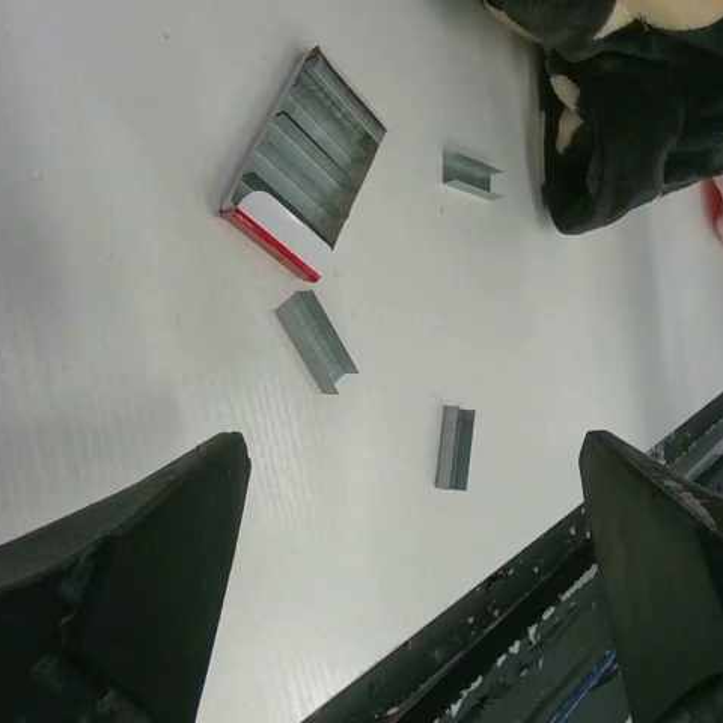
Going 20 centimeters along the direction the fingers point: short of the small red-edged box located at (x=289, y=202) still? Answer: no
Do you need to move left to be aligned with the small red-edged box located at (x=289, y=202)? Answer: yes
